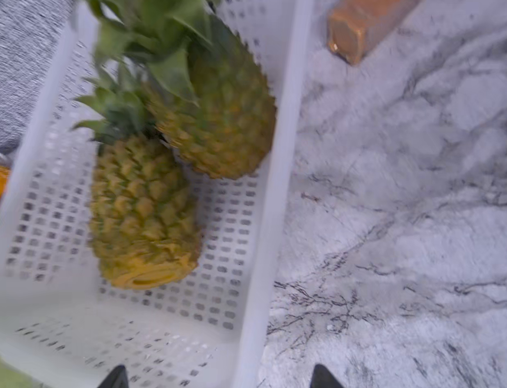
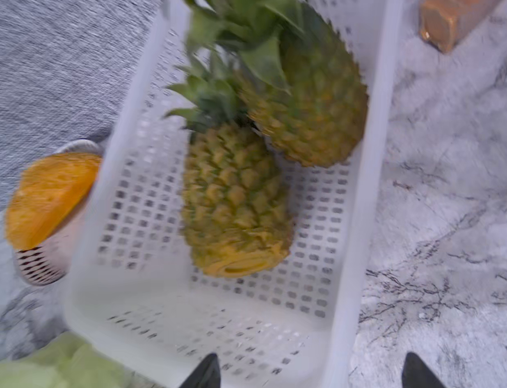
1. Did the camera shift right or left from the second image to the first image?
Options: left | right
right
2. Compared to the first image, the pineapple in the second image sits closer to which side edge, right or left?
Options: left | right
right
